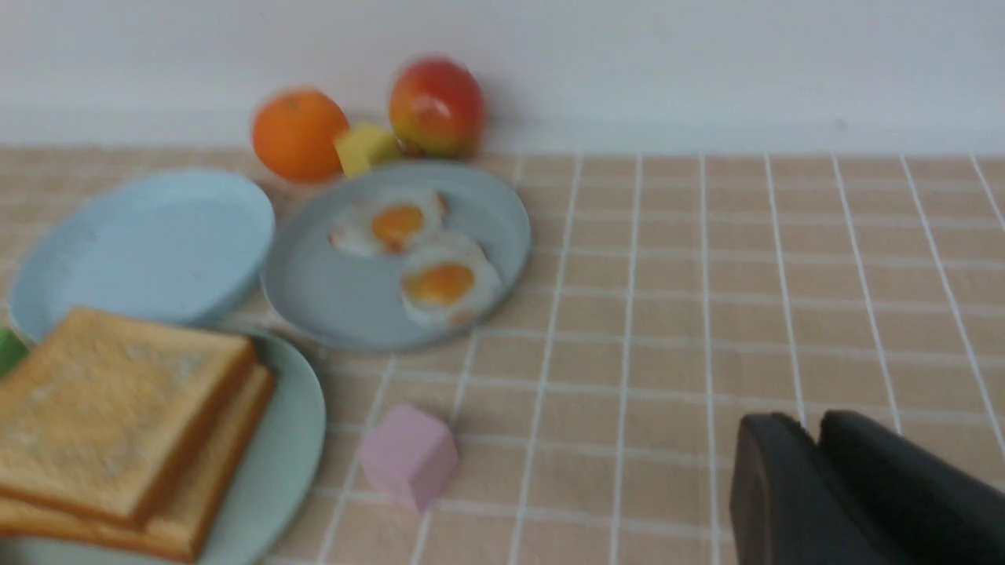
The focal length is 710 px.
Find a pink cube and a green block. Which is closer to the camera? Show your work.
Pink cube: pixel (406, 453), depth ≈ 35.5 cm
Green block: pixel (12, 348), depth ≈ 45.2 cm
Depths: 35.5 < 45.2
Closer to the camera: pink cube
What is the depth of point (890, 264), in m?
0.456
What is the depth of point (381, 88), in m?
0.619
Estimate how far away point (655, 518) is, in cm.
35.4
